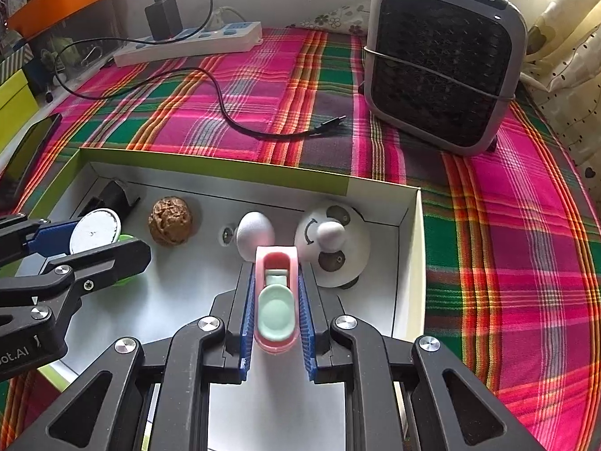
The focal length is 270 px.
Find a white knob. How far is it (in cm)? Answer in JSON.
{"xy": [255, 230], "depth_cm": 13.3}
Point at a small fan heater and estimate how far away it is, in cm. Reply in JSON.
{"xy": [444, 63], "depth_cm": 13.9}
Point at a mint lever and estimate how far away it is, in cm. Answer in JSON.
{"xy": [276, 304], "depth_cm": 10.1}
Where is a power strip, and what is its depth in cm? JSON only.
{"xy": [191, 41], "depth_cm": 33.4}
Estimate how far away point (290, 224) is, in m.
0.158
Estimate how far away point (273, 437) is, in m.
0.090
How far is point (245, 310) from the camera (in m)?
0.086
